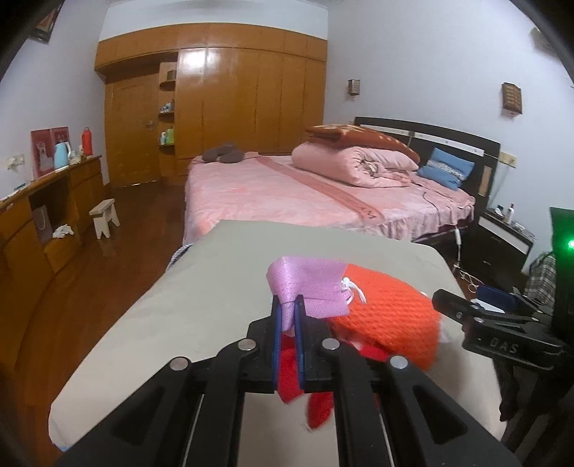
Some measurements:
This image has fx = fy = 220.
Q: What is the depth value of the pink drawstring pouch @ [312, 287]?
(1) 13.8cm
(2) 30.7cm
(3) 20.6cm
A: 1
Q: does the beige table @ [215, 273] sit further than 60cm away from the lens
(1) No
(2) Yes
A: 1
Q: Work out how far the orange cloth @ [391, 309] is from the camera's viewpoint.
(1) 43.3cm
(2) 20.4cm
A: 2
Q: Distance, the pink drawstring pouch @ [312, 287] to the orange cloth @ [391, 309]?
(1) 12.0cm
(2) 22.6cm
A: 1
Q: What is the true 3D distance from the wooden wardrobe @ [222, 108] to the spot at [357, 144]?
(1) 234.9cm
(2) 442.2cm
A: 1
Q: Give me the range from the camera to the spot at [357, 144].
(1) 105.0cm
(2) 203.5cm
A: 1
